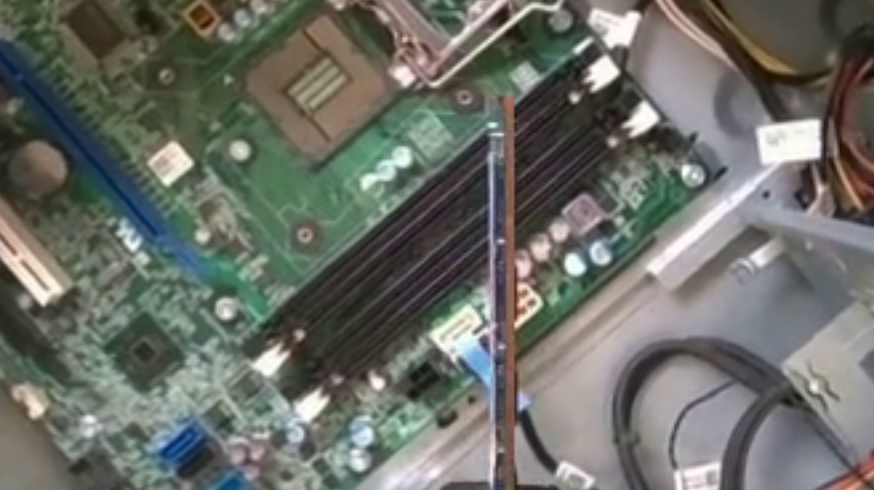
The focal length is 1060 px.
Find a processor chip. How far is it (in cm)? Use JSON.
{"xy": [318, 86], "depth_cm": 37.2}
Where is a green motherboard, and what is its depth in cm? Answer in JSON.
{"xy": [153, 147], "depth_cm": 37.6}
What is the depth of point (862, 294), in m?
0.325
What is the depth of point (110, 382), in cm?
38.0
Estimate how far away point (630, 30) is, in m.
0.370
